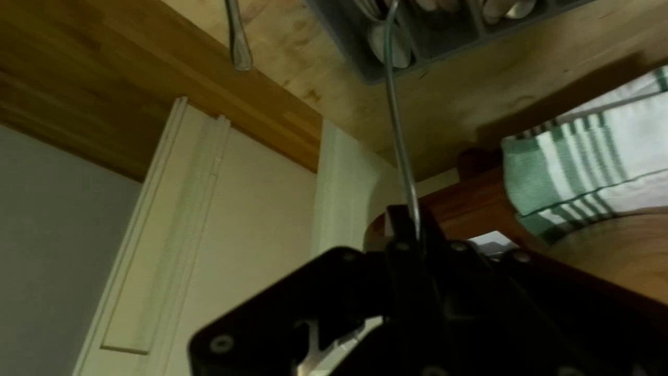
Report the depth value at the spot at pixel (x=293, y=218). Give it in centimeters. 218 cm
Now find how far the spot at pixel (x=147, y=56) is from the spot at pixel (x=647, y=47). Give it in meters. 1.84 m
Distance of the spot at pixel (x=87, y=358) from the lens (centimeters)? 128 cm
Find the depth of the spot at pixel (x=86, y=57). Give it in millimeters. 1774 mm
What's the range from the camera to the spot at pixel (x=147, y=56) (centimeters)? 174 cm
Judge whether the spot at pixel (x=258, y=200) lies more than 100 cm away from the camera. yes
